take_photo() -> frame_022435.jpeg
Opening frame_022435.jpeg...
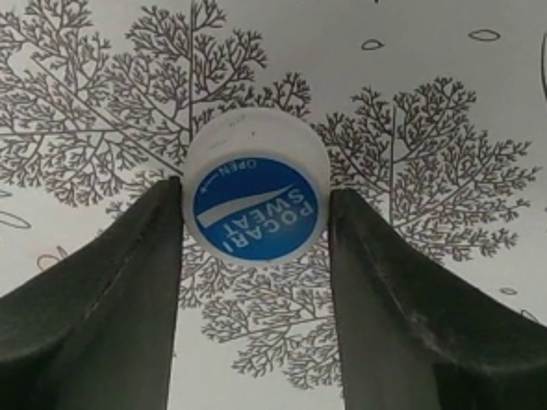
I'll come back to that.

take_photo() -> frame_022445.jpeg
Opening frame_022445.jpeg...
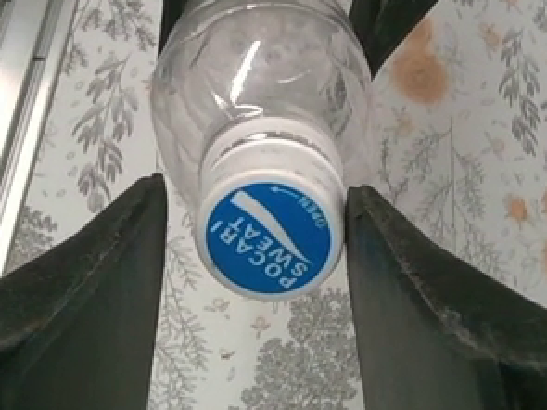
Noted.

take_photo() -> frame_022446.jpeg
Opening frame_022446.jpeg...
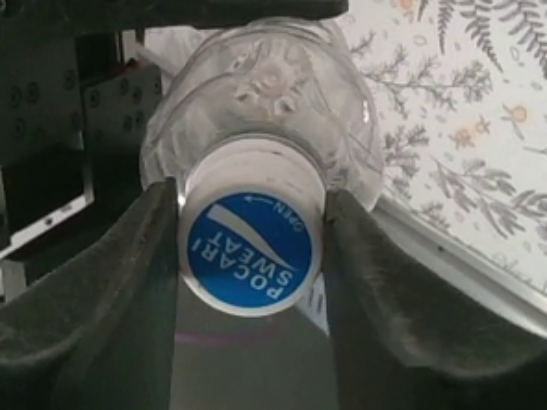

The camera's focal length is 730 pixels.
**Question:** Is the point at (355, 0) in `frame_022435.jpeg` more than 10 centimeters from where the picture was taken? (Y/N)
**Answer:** Y

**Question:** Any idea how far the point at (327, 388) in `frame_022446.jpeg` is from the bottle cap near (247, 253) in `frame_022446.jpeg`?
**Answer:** Approx. 46.4 centimeters

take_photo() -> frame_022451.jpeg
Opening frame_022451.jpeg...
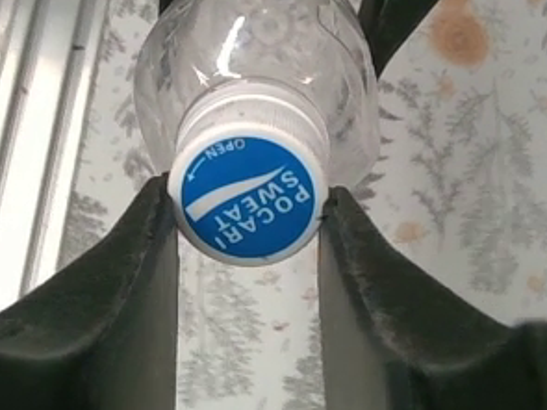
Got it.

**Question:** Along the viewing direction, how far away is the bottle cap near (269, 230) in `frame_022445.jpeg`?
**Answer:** Approx. 14.5 centimeters

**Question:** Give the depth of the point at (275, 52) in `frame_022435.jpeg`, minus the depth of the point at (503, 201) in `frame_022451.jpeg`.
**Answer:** -36.9 centimeters

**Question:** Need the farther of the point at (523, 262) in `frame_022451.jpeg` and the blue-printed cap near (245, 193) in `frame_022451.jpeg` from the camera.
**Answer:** The point at (523, 262) in `frame_022451.jpeg`

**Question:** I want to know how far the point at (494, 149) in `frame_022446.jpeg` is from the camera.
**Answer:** Approx. 41.7 centimeters

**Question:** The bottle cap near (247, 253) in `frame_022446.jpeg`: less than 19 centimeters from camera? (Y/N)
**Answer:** Y

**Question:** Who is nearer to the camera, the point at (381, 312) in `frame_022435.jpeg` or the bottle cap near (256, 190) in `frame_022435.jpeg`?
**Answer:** The point at (381, 312) in `frame_022435.jpeg`

